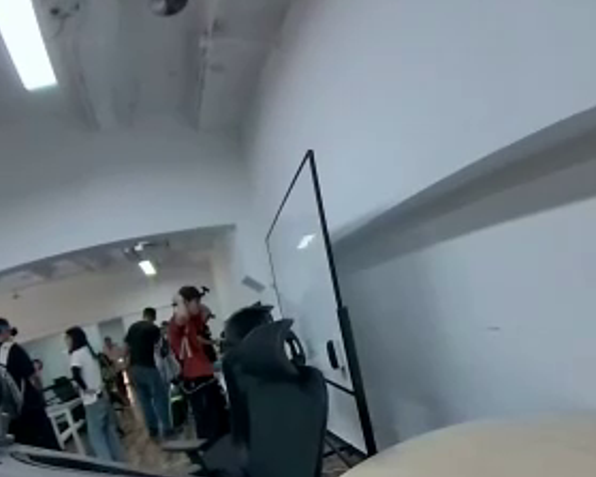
* **the point at (x=240, y=244) range from camera:** 349 cm
* **distance from camera to the point at (x=246, y=208):** 362 cm
* **the point at (x=398, y=435) depth value:** 153 cm
* **depth to the point at (x=268, y=78):** 282 cm
* **line length the point at (x=240, y=244) to the point at (x=257, y=431):** 258 cm
* **front-most of the point at (x=372, y=197), the point at (x=451, y=240):** the point at (x=451, y=240)
* **depth at the point at (x=257, y=431):** 102 cm
* **distance the point at (x=246, y=208) to the point at (x=372, y=197):** 234 cm
